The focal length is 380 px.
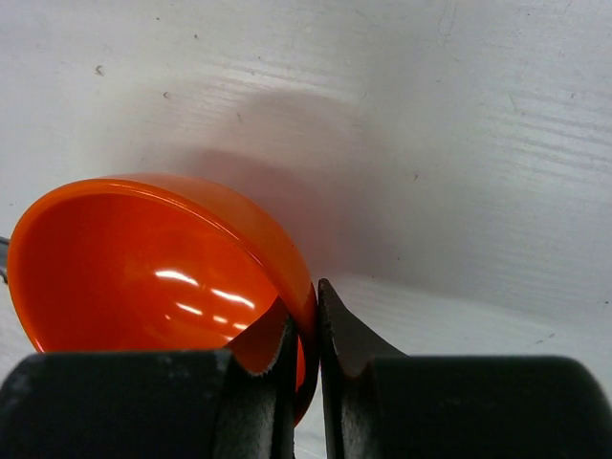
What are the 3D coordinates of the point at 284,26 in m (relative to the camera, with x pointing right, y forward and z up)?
(-0.010, 0.125, 0.070)

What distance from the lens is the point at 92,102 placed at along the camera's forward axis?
16.3 cm

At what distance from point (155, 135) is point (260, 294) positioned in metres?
0.082

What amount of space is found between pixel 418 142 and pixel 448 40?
0.033 metres

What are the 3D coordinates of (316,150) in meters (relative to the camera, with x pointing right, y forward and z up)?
(0.001, 0.144, 0.032)

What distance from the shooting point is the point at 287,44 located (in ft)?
0.419

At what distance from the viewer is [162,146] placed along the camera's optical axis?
164mm

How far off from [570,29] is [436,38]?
0.118 ft

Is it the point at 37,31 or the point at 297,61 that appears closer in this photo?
the point at 297,61

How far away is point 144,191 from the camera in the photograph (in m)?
0.104

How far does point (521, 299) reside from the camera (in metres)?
0.151

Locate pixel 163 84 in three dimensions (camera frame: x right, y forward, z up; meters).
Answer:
(-0.060, 0.149, 0.060)

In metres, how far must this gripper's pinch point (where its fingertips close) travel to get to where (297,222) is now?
0.028

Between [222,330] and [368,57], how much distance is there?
12.7 centimetres

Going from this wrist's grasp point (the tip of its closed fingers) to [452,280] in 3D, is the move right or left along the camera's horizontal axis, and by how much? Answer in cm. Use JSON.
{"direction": "right", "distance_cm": 5.9}

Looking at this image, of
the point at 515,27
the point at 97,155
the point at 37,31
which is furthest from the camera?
the point at 97,155

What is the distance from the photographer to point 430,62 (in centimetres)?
11.8

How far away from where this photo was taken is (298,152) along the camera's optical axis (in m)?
0.146

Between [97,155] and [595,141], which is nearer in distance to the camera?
[595,141]

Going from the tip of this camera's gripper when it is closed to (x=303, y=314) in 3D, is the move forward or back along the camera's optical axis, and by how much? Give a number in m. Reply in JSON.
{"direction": "back", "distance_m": 0.038}

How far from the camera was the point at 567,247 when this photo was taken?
0.135m

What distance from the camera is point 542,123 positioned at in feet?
0.386

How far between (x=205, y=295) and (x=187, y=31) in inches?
4.20

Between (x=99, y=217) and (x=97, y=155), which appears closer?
(x=99, y=217)

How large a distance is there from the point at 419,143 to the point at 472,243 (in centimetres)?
4.5

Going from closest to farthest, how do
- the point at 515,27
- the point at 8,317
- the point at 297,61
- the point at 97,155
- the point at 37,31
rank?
the point at 515,27
the point at 297,61
the point at 37,31
the point at 97,155
the point at 8,317

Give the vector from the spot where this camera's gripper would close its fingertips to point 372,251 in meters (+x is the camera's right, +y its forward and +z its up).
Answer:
(0.026, 0.010, 0.011)
